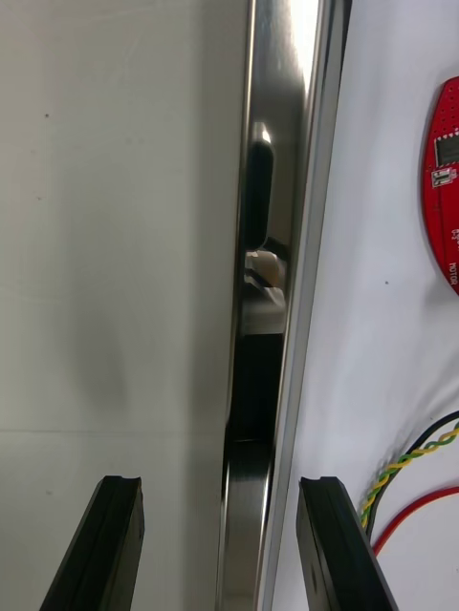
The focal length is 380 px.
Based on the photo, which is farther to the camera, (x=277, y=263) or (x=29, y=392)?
(x=29, y=392)

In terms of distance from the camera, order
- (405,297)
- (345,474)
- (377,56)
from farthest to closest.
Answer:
(345,474)
(405,297)
(377,56)

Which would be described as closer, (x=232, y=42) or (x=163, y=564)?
(x=232, y=42)

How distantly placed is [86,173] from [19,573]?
6.10 inches

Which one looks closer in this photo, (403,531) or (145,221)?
(145,221)

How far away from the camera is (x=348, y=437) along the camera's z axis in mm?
119

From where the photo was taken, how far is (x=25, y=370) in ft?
0.376

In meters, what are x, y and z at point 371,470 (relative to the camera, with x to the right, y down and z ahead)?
(0.050, 0.055, 0.124)

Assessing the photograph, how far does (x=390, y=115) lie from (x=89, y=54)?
0.071 metres

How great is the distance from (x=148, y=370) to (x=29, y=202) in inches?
2.22

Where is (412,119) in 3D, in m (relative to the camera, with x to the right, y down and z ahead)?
(0.045, -0.044, 0.088)

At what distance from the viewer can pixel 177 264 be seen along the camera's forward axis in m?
0.101

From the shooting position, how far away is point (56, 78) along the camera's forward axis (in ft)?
0.285

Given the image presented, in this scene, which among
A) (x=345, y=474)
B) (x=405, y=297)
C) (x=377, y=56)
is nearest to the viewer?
(x=377, y=56)

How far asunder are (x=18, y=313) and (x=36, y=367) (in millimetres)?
18

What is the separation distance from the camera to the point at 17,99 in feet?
0.291

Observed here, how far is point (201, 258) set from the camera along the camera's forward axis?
3.96 inches

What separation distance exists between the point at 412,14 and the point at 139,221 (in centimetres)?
7.6

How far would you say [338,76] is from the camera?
82 mm

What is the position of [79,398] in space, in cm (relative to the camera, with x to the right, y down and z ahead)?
(-4.4, 2.9, 11.8)

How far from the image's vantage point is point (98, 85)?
0.087m

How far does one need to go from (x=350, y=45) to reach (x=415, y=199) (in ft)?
0.126

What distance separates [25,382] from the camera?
116 mm
